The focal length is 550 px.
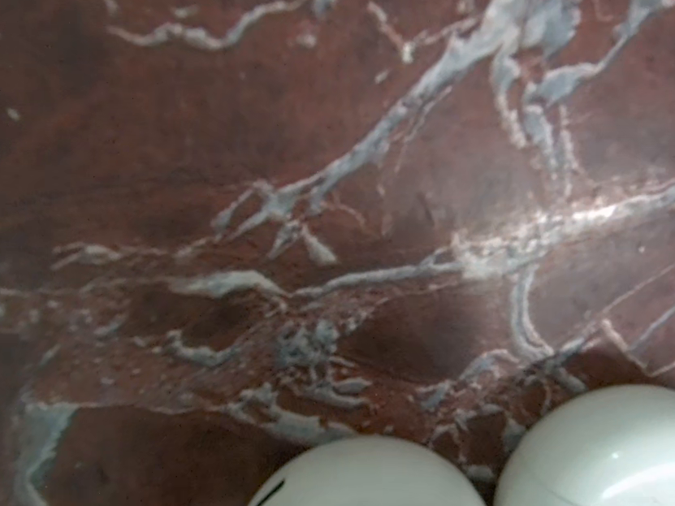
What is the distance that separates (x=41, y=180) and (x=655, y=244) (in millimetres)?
104

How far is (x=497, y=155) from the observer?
90 millimetres

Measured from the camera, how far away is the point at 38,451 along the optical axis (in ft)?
0.32

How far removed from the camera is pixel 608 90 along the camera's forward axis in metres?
0.09

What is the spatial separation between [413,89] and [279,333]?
4.4cm

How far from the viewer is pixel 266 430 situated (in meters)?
0.10

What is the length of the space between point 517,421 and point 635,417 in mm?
22

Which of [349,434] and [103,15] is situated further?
[349,434]

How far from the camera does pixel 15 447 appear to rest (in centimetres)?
9.7

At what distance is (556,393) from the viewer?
4.09 inches

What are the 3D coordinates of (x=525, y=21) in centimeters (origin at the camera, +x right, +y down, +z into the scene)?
(2.9, -3.3, 8.5)

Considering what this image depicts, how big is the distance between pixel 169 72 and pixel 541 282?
0.07 m

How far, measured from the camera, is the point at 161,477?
0.10 m

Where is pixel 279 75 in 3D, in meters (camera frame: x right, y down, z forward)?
(-0.009, -0.025, 0.084)

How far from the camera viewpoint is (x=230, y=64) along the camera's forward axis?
8.3 centimetres

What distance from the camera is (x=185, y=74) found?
0.272 ft

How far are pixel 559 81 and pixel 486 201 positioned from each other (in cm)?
2.1

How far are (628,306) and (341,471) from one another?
6.0 centimetres

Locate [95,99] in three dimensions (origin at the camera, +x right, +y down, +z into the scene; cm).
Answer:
(-3.5, -2.1, 8.3)
